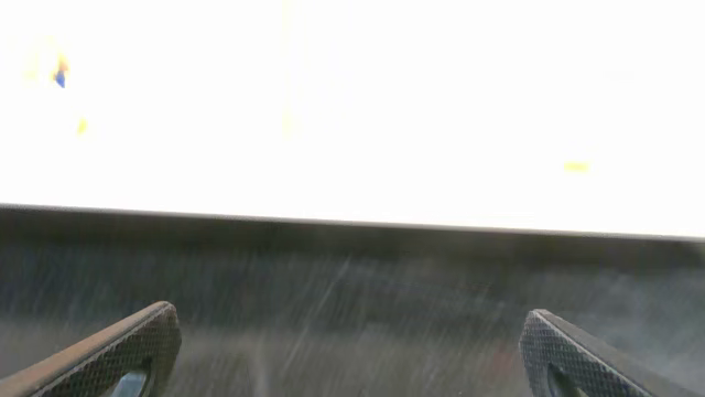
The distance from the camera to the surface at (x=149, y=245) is 15.1 inches.
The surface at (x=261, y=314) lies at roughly 12.5 inches from the camera.
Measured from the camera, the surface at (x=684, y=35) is 15.8 inches away.
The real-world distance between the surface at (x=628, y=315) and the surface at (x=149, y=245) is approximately 18.6 inches.
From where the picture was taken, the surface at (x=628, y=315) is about 12.7 inches away.
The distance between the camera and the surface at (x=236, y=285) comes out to 13.8 inches.
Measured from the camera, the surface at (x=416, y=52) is 16.1 inches away.
